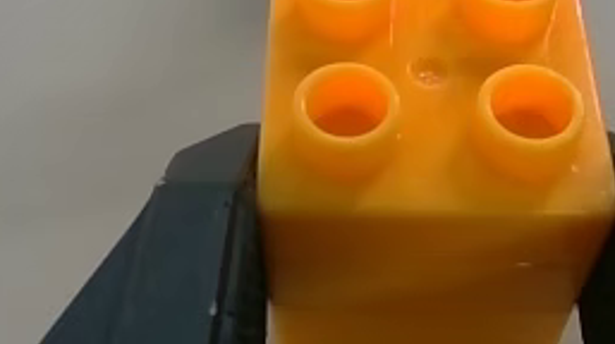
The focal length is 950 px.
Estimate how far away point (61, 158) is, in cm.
11.9
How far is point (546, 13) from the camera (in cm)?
8.9
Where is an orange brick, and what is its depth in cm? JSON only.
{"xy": [429, 168], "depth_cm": 8.2}
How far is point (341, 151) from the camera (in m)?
0.079
